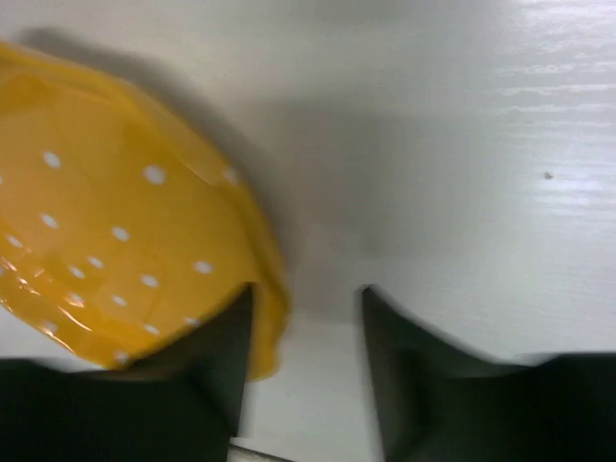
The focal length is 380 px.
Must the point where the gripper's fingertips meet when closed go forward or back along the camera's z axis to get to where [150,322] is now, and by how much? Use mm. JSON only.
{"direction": "forward", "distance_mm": 65}

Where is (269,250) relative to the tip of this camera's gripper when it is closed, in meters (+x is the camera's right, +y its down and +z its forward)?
(-0.016, -0.015, 0.013)

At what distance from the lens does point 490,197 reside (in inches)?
5.18

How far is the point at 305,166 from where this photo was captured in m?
0.146

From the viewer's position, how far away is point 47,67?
138 mm

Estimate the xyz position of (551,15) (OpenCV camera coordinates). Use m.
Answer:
(0.064, -0.059, 0.101)

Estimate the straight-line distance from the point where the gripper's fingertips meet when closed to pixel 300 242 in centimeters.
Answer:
2.5

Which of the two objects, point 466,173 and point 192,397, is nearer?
point 192,397

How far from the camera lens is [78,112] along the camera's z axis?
0.490ft

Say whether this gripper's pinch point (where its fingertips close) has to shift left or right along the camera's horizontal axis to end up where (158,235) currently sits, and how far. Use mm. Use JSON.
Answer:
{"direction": "left", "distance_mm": 70}

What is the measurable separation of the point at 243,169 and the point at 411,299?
90mm

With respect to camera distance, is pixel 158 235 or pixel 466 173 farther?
pixel 158 235

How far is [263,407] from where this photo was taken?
24.8 centimetres

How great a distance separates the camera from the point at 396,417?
0.076 meters

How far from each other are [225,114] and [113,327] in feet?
0.513

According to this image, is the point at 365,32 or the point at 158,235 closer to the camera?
the point at 365,32

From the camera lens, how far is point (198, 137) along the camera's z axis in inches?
5.73

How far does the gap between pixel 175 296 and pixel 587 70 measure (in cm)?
19.0

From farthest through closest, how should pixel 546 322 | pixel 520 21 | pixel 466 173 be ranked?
pixel 546 322, pixel 466 173, pixel 520 21

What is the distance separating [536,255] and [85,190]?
0.629 ft

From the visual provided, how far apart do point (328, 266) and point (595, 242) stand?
0.326 feet

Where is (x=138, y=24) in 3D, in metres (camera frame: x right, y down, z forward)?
(-0.064, -0.076, 0.136)

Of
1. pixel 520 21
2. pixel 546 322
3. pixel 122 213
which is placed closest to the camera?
pixel 520 21

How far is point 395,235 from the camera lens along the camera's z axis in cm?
15.0

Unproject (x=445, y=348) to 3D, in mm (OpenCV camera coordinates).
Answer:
(28, 25, 82)

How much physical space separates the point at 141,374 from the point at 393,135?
105 mm

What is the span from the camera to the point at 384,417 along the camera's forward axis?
0.088 meters
